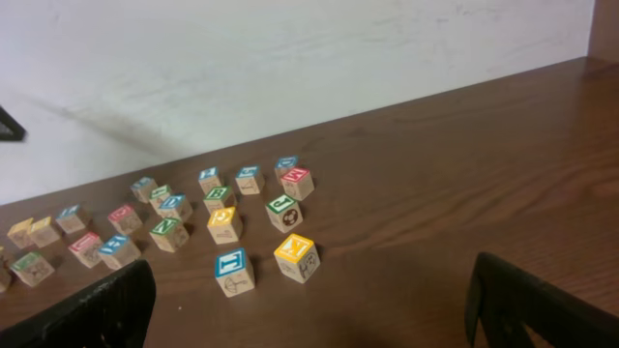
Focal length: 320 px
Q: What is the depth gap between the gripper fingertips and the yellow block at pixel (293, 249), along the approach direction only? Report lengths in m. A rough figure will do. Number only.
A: 0.17
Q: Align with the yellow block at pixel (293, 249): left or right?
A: left
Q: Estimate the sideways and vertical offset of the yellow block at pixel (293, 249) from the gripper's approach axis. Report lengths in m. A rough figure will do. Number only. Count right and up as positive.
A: (-0.01, -0.12)
